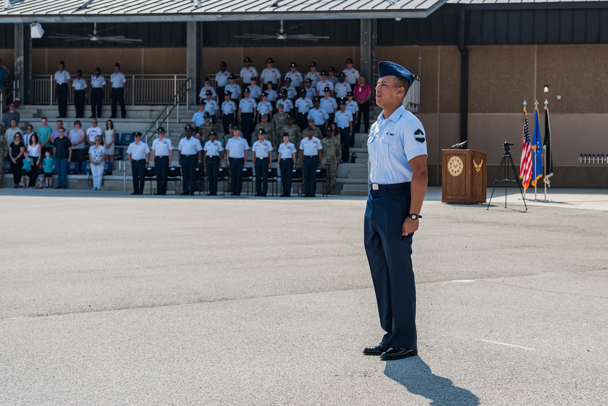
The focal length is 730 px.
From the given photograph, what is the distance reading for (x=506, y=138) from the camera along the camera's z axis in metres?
26.1

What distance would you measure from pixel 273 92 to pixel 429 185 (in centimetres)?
661

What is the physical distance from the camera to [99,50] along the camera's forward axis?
30234 millimetres

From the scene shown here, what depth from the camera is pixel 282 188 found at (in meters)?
20.8

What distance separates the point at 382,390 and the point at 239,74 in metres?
25.0

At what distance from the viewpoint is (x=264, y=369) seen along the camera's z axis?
4688 mm

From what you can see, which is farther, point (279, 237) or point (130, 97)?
point (130, 97)

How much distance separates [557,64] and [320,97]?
8.54 m

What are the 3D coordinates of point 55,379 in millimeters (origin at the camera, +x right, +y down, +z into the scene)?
(-1517, 1078, 4457)

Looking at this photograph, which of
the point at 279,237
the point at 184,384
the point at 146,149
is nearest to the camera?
the point at 184,384

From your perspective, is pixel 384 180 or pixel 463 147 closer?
pixel 384 180

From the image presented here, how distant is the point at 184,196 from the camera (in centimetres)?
2067

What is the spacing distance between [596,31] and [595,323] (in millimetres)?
20957

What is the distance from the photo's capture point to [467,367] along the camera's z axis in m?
4.72

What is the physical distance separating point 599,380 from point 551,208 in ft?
41.3

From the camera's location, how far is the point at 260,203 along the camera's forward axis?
17.6 metres

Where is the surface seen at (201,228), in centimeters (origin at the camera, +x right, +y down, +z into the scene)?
(-174, 43, 1240)

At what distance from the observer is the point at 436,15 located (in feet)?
85.2

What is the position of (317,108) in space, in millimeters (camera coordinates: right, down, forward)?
(434, -2958, 22922)

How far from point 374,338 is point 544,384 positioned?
1.44m

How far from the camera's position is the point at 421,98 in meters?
26.7

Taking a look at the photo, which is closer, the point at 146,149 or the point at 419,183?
the point at 419,183

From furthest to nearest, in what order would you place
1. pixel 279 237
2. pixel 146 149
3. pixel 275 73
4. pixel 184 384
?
pixel 275 73 > pixel 146 149 > pixel 279 237 > pixel 184 384
